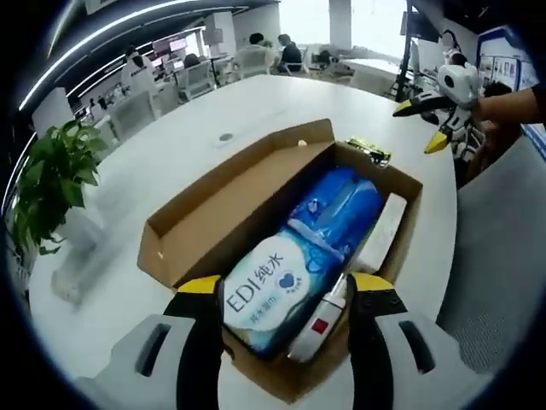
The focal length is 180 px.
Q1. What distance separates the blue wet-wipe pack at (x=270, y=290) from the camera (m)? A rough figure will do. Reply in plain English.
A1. The blue wet-wipe pack at (x=270, y=290) has a depth from the camera of 0.16m.

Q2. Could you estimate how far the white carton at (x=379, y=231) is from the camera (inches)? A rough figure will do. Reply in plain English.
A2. Measured from the camera, the white carton at (x=379, y=231) is 7in away.

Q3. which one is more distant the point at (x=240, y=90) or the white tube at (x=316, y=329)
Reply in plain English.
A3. Comparing how far the point at (x=240, y=90) and the white tube at (x=316, y=329) are from the camera, the farther is the point at (x=240, y=90).

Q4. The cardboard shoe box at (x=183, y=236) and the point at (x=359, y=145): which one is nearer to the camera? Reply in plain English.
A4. Between the cardboard shoe box at (x=183, y=236) and the point at (x=359, y=145), the lens is nearest to the cardboard shoe box at (x=183, y=236).

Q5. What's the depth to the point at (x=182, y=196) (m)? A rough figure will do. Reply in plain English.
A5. From the lens, the point at (x=182, y=196) is about 0.27m away.

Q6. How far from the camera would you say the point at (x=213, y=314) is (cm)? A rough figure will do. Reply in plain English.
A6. The point at (x=213, y=314) appears at a camera distance of 7cm.

